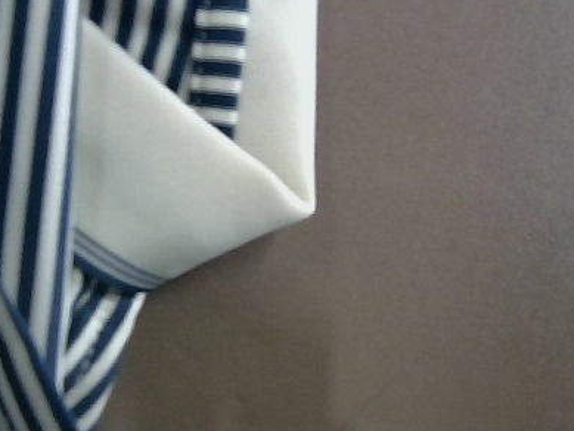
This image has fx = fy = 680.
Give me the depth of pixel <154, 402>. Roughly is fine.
15 centimetres.

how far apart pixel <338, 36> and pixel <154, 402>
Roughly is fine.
10 centimetres.

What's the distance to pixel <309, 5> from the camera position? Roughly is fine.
16 centimetres.

